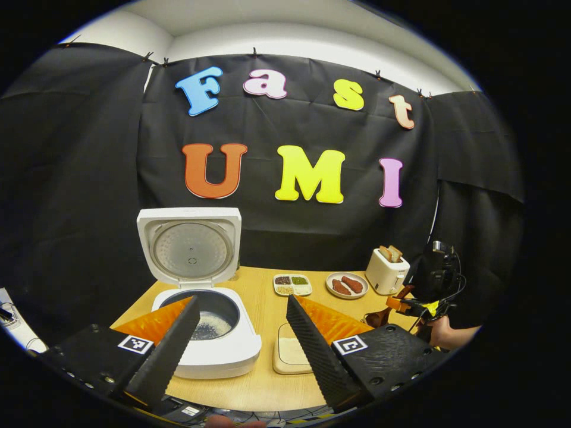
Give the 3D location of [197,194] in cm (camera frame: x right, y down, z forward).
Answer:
(-43.9, -11.4, 87.9)

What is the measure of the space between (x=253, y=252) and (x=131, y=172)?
2.652 feet

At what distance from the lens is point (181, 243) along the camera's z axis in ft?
1.280

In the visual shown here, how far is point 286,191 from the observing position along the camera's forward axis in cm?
93.7

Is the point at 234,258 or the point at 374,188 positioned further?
the point at 374,188

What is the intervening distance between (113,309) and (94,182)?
0.748 meters

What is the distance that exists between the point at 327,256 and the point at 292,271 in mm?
242

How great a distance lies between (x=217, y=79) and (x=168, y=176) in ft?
2.229

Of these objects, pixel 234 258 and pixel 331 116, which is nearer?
pixel 234 258

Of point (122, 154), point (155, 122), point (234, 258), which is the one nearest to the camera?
point (234, 258)

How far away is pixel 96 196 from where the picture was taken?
1.697ft

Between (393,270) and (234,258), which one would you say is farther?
(393,270)

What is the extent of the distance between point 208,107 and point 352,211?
97.8 cm

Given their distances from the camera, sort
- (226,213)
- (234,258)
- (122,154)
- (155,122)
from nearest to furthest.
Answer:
(226,213)
(234,258)
(122,154)
(155,122)

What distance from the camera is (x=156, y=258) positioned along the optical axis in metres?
0.375

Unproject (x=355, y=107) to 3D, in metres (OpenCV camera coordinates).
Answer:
(0.422, -0.657, 0.845)

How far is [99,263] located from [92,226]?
0.677 ft

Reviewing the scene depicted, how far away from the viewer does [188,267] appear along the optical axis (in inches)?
16.92

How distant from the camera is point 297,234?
0.964m

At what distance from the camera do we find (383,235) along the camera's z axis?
1.007 meters

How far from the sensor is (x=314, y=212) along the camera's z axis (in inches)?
37.84

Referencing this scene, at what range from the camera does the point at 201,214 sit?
0.376 m

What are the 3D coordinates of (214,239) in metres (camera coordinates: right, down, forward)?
(-0.166, 0.068, 0.420)
